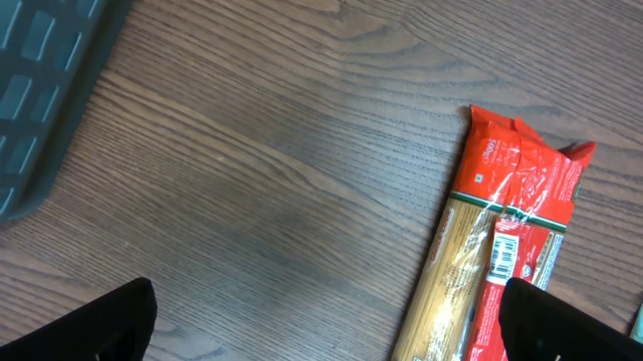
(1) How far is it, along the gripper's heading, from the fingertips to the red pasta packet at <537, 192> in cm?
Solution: 11.9
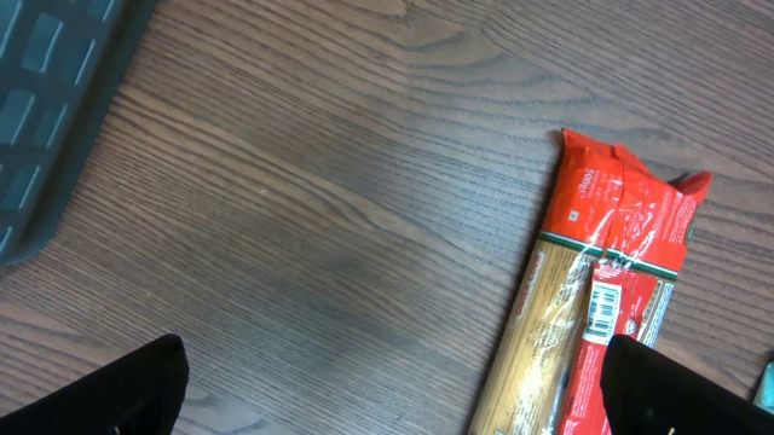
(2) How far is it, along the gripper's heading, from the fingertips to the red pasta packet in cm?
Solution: 11.9
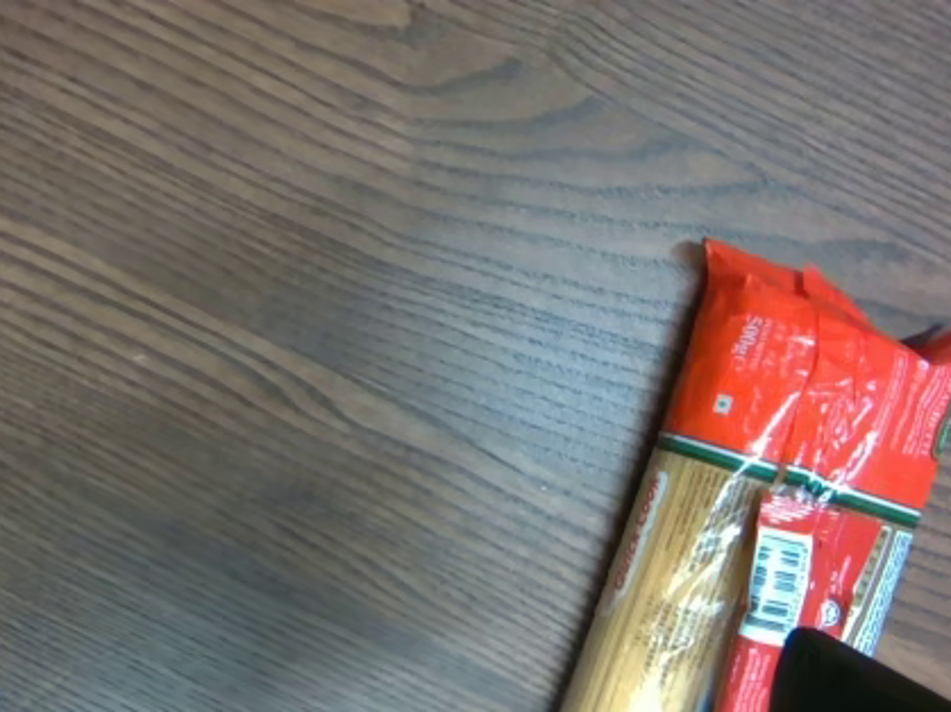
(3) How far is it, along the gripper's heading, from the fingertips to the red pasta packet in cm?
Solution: 11.8
